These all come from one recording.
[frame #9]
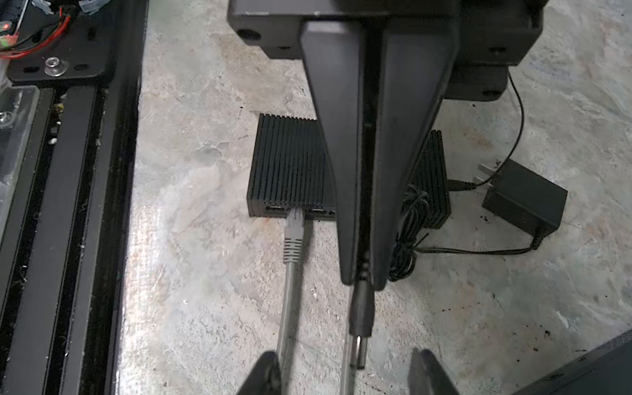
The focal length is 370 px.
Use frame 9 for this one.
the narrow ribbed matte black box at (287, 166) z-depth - 10.1 inches
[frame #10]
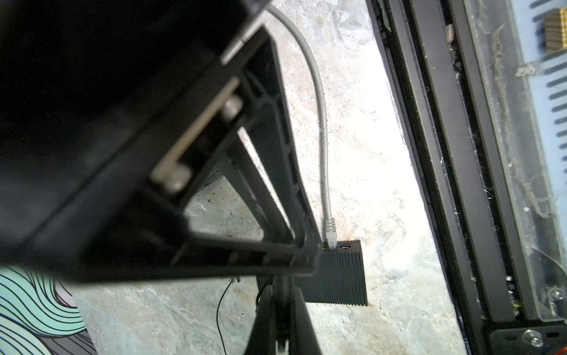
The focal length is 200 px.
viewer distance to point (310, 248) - 3.5 inches
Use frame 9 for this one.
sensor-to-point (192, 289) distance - 9.9 inches
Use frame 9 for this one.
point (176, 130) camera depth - 11.7 inches
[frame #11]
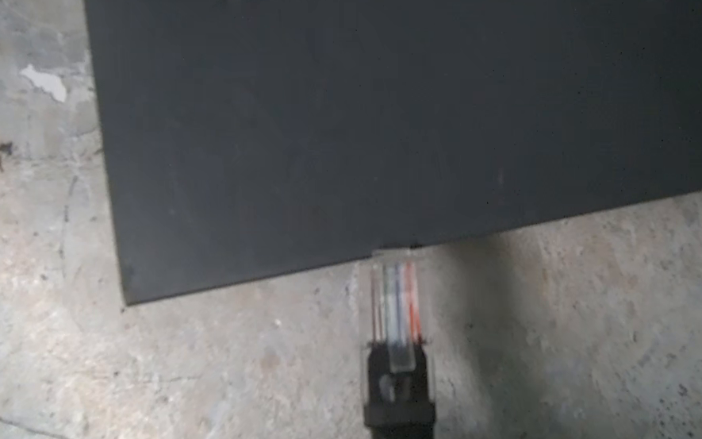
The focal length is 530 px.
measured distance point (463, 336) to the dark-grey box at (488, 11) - 2.4 inches
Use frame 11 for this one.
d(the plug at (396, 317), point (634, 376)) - 2.3 inches
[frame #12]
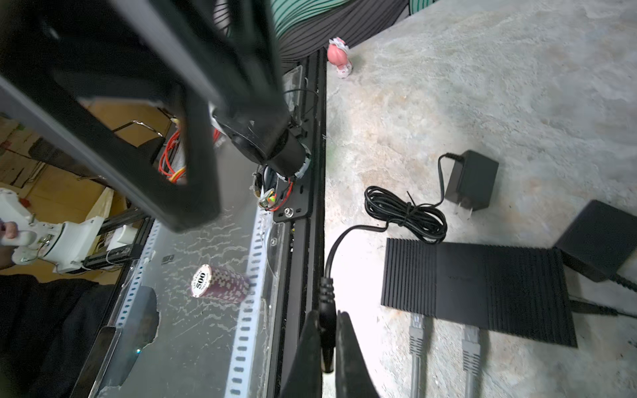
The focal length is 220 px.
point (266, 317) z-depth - 12.1 inches
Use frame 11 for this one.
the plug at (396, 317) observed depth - 3.5 inches
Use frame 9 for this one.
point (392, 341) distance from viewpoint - 9.6 inches
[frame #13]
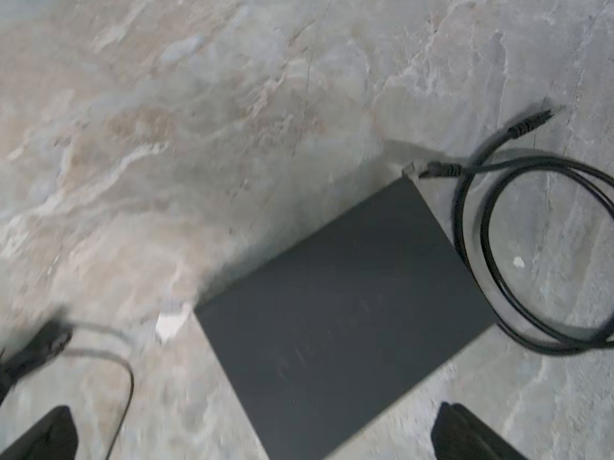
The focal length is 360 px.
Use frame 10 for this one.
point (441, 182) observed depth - 8.6 inches
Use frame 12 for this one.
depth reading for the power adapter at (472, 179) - 9.2 inches
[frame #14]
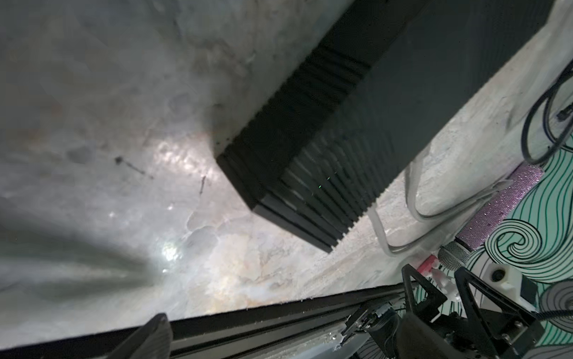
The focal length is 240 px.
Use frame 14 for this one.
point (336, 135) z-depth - 2.9 inches
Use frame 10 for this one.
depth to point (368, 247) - 9.9 inches
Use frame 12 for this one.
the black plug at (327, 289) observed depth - 3.7 inches
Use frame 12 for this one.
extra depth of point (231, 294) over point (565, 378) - 6.1 inches
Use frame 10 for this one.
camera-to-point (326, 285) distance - 9.7 inches
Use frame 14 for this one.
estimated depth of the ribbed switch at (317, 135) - 2.7 inches
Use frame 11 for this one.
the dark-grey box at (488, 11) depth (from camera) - 3.5 inches
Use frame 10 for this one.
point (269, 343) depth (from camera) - 2.5 inches
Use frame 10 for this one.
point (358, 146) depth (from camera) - 9.3 inches
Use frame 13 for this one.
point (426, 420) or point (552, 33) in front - point (426, 420)
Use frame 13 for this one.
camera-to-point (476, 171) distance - 11.2 inches
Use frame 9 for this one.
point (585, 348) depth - 9.7 inches
